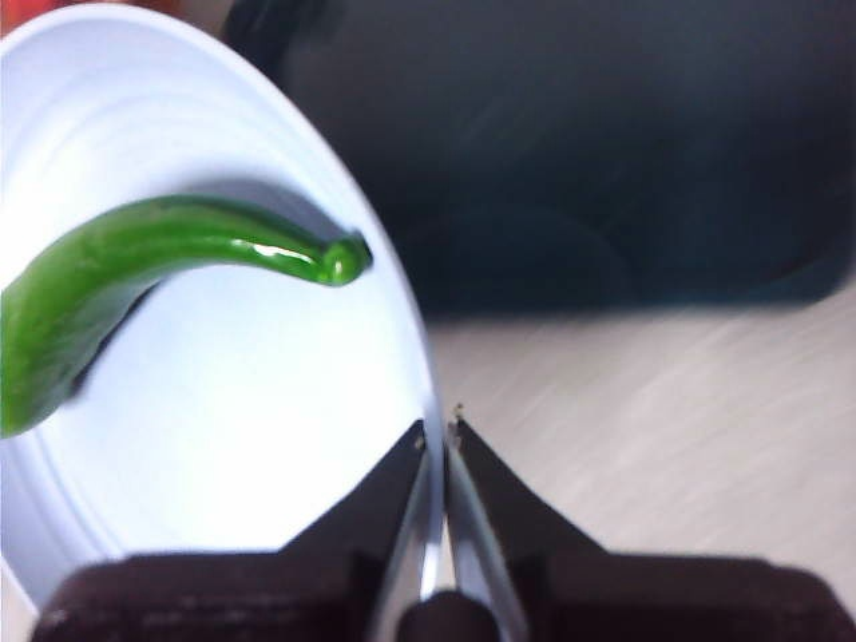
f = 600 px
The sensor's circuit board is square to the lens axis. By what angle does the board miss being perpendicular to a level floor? Around 62 degrees
